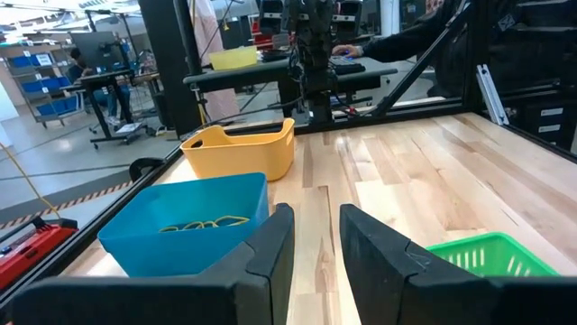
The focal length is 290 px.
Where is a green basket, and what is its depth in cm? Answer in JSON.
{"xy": [489, 254], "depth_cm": 24.3}
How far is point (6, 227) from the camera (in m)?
2.409
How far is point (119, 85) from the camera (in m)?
4.360
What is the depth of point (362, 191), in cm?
44.8
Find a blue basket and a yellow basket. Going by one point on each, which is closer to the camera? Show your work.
Blue basket: at (153, 253), depth ≈ 32.3 cm
Yellow basket: at (237, 58), depth ≈ 114.2 cm
Depths: 32.3 < 114.2
Answer: blue basket
